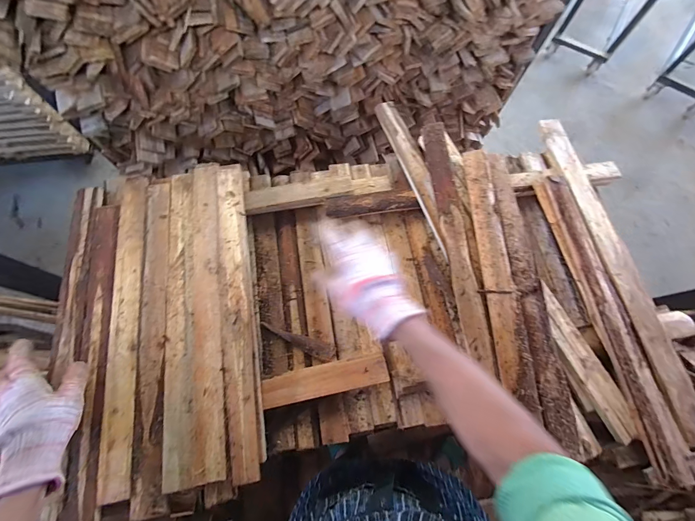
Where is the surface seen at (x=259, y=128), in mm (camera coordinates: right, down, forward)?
(-336, -502, 1216)

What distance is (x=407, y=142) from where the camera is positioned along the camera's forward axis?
65.1cm

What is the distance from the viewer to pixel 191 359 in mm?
468

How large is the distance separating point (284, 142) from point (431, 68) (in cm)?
62.7

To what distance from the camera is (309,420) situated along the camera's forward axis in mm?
499

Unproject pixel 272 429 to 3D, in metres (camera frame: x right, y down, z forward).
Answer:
(-0.115, 0.261, 0.492)

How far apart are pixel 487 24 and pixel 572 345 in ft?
3.697

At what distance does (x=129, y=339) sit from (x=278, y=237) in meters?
0.286

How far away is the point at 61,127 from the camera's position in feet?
6.220

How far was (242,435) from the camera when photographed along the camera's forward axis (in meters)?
0.432

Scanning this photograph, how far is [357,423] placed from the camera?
496 mm

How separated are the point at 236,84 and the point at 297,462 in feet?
4.482

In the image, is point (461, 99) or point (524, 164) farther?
point (461, 99)

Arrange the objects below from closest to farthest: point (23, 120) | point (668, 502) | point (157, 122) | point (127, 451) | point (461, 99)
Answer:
point (127, 451)
point (668, 502)
point (157, 122)
point (461, 99)
point (23, 120)

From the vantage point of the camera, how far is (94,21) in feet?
2.632

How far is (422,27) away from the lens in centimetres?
106.4

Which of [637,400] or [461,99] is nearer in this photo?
[637,400]

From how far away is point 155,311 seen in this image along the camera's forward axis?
493mm

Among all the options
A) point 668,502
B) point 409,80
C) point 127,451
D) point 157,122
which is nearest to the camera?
point 127,451

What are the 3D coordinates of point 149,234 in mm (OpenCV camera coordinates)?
(-334, -44, 538)

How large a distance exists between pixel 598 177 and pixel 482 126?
1.099 meters

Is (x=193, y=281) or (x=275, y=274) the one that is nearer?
(x=193, y=281)

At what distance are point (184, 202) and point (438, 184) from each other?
0.451m
